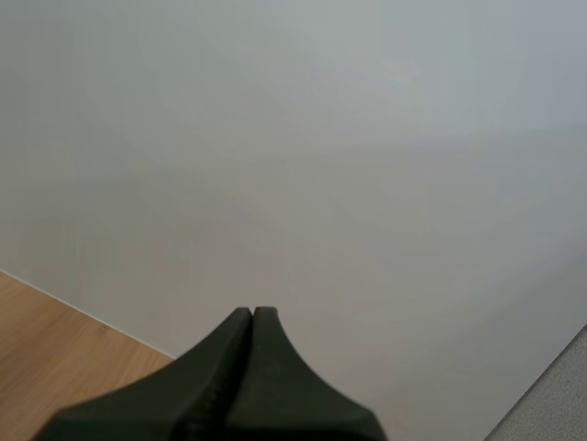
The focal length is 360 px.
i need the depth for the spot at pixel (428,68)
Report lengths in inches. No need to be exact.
15
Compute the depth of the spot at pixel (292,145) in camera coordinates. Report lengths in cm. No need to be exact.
39
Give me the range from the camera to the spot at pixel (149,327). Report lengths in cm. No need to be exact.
45
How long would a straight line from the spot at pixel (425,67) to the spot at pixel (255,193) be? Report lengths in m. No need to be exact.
0.23
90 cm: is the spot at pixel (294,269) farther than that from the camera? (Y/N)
N
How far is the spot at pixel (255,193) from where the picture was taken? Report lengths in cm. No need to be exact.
41
